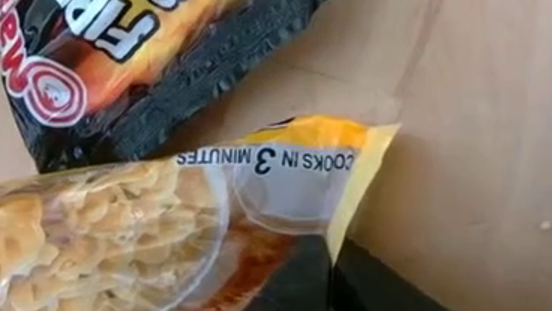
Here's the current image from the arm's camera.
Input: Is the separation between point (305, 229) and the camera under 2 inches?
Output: no
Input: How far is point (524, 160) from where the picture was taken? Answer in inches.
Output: around 3.0 inches
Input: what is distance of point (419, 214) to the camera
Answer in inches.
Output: around 3.3 inches
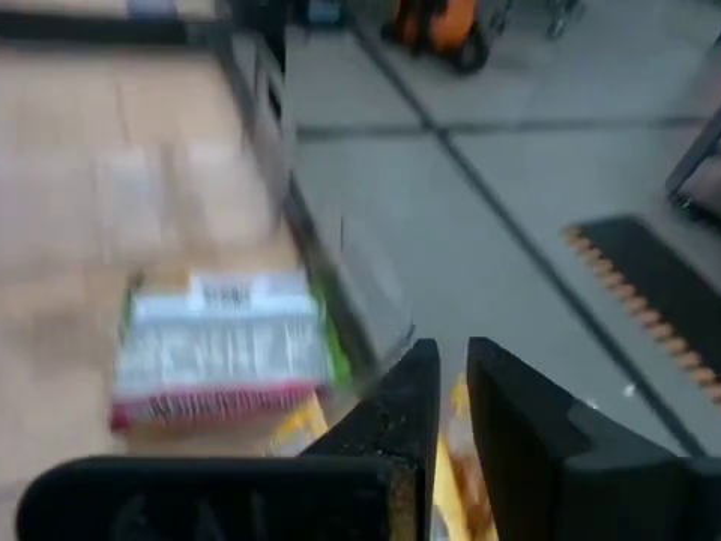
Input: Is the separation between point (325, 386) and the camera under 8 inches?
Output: no
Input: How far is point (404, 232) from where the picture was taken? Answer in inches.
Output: around 69.4 inches
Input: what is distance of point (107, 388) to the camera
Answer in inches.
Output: around 12.5 inches
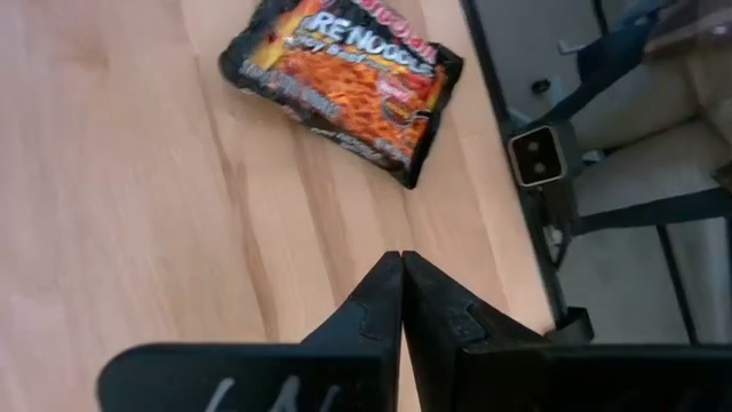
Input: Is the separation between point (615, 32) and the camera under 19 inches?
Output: no
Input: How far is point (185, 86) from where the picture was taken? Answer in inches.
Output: around 9.0 inches
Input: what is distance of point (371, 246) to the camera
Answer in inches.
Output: around 10.2 inches
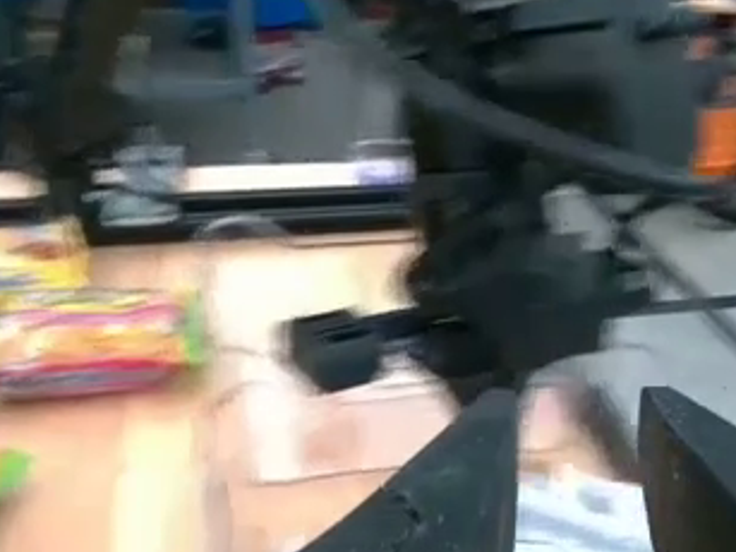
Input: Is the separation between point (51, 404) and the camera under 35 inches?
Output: yes
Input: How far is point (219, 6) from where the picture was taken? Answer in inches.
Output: around 132.3 inches
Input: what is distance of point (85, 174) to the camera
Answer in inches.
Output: around 28.6 inches
